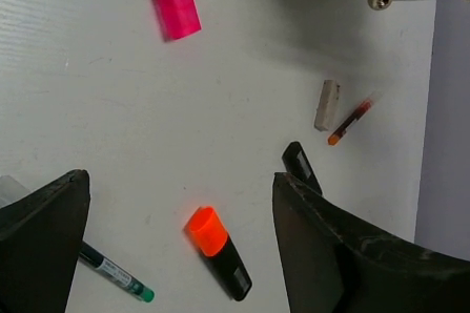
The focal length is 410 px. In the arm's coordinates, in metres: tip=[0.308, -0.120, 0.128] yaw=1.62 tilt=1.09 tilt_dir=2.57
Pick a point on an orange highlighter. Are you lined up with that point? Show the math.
Orange highlighter: pixel (205, 229)
Where the gripper would land if it went straight down: (32, 153)
Offset right in the picture ≈ 0.128 m
Offset up in the picture ≈ -0.068 m
Picture right, in the arm's axes = (cos(yaw), sin(yaw)) = (cos(1.62), sin(1.62)) = (-0.049, 0.999)
Picture up, in the arm's axes = (-sin(yaw), cos(yaw)) = (-0.999, -0.049)
Move = offset right × picture right + offset up × picture up = 0.128 × (-0.049, 0.999) + (-0.068) × (-0.999, -0.049) = (0.062, 0.131) m
Target = tip + move = (0.308, -0.120) + (0.062, 0.131) = (0.370, 0.011) m
Distance to move = √(0.062² + 0.131²) = 0.145 m
Lined up (within 0.02 m)? 0.145 ≥ 0.02, so no
